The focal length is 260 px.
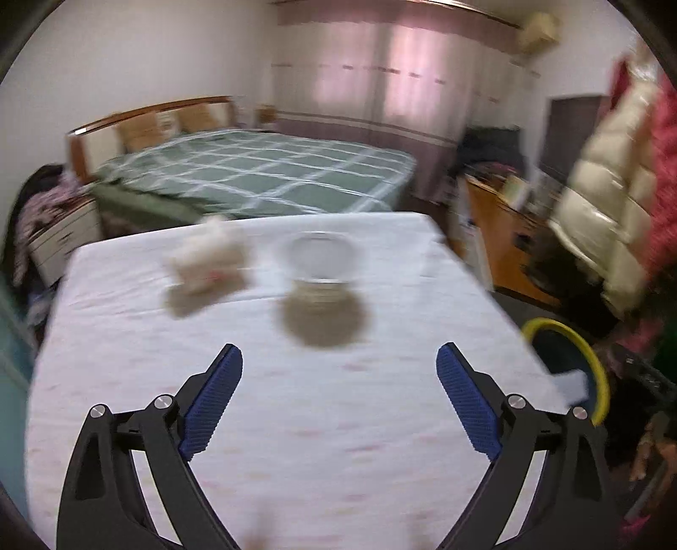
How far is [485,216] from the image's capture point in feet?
3.68

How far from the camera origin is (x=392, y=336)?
0.848ft

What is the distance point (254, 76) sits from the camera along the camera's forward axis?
97.15 inches

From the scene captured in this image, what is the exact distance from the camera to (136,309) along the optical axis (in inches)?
9.24

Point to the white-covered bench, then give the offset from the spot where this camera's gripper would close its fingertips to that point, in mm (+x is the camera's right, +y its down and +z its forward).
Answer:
[296, 444], offset (-29, 90, 35)

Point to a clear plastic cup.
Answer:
[318,265]

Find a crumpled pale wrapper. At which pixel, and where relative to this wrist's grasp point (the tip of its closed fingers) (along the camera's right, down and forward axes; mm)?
[206, 267], offset (-135, -47, 119)

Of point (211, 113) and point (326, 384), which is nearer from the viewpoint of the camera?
point (326, 384)

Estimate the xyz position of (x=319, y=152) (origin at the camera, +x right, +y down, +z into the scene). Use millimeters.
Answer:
(-118, -906, 1712)

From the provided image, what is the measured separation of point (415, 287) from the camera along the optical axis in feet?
1.06

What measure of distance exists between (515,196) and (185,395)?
1852mm

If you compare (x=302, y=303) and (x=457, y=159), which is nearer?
(x=302, y=303)

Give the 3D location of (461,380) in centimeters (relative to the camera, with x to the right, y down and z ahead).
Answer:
(4.7, 3.8, 8.5)

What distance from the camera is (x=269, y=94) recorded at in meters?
2.71

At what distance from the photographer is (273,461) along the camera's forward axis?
5.95 inches

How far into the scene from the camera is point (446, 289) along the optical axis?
0.33m

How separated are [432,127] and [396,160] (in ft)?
3.70

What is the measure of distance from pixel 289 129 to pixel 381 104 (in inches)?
46.57

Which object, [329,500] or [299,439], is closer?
[329,500]

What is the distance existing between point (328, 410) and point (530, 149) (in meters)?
2.74
